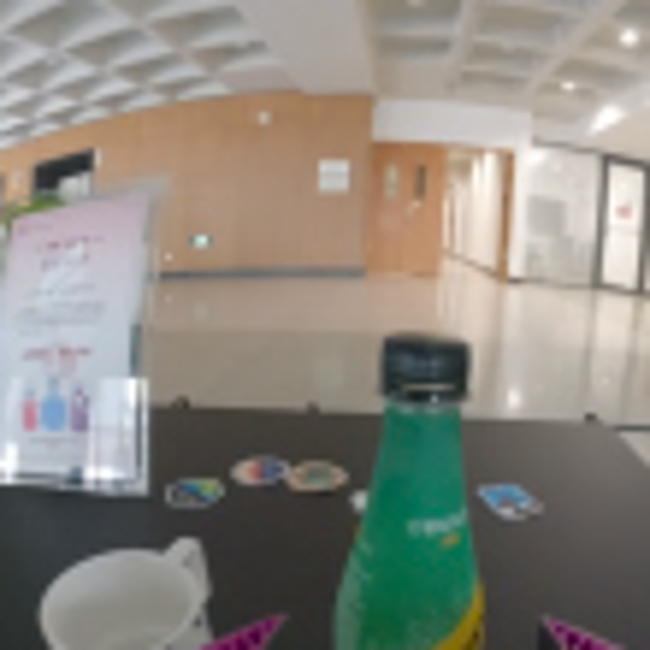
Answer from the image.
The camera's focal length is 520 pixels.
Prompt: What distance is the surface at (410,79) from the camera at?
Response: Estimated at 21.7 ft.

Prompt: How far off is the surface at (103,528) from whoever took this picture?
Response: 1.4 ft or so.

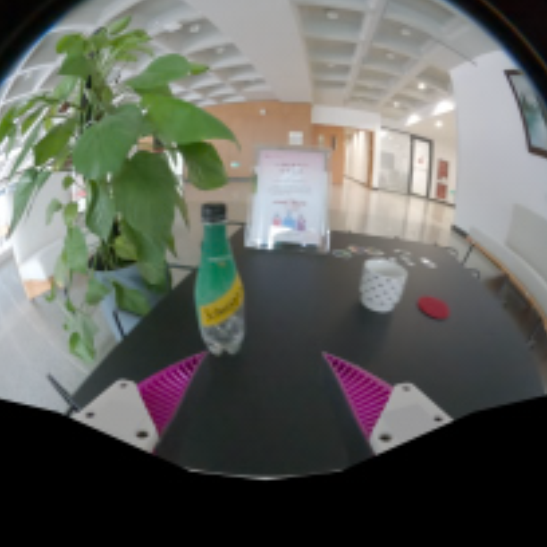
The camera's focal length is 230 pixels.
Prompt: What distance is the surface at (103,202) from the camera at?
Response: Estimated at 1.4 ft.

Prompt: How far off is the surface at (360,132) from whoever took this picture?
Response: 21.4 ft or so.

